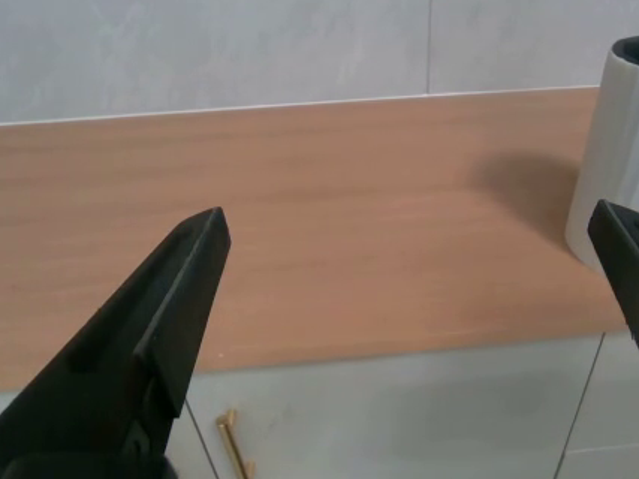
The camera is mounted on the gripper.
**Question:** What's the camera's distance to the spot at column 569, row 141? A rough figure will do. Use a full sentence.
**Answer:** From the lens, the spot at column 569, row 141 is about 70cm away.

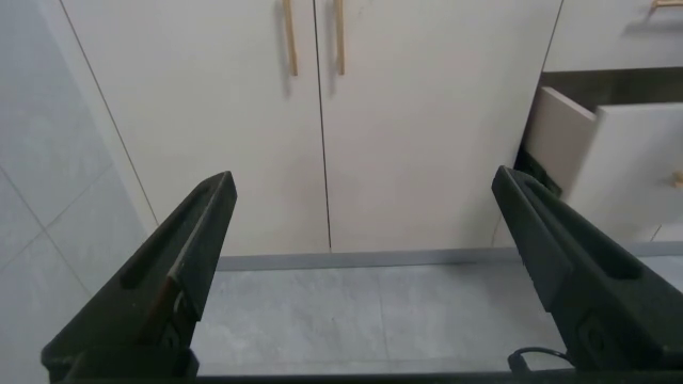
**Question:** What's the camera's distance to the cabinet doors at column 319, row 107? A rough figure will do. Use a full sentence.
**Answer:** From the lens, the cabinet doors at column 319, row 107 is about 68cm away.

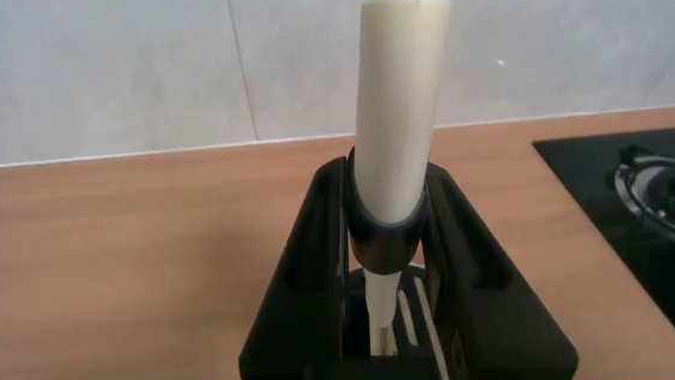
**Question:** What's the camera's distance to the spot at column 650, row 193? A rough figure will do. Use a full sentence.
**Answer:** From the lens, the spot at column 650, row 193 is about 61cm away.

